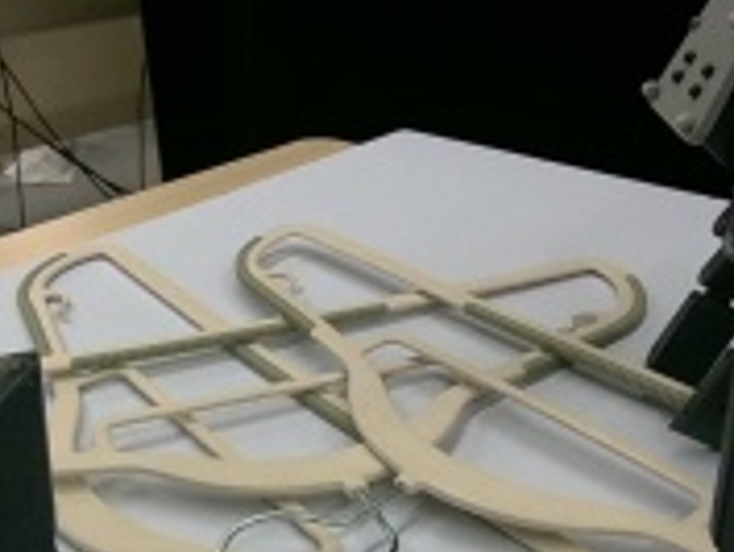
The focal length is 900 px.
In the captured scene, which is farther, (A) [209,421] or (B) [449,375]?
(B) [449,375]

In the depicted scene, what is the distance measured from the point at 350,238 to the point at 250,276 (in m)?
0.09

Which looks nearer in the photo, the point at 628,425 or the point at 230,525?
the point at 230,525

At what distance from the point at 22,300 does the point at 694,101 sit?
0.32 metres

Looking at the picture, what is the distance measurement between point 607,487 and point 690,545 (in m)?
0.04

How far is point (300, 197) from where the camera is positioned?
59.5 centimetres

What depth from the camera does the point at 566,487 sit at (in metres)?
0.32

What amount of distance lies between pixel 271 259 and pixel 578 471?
231mm

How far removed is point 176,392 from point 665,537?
198 mm

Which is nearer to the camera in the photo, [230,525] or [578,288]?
[230,525]

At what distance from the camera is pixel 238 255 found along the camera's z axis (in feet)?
1.60

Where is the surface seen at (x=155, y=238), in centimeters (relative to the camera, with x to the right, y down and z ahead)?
(-12.6, -2.2, 52.9)

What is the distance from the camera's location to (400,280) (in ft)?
1.55

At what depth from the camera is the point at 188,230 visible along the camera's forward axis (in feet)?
1.76

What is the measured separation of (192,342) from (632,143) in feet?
3.07

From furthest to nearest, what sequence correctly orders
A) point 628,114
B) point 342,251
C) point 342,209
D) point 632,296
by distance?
point 628,114
point 342,209
point 342,251
point 632,296

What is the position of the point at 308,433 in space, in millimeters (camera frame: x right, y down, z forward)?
(-23, 62, 348)

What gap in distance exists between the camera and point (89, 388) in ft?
1.23

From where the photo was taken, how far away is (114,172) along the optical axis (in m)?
2.03

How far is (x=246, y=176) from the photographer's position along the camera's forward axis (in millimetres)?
689

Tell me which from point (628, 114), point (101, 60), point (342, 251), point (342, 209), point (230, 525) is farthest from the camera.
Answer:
point (101, 60)

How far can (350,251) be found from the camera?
1.657ft

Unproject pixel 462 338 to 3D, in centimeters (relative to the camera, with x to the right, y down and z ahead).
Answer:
(4.4, 2.9, 42.2)
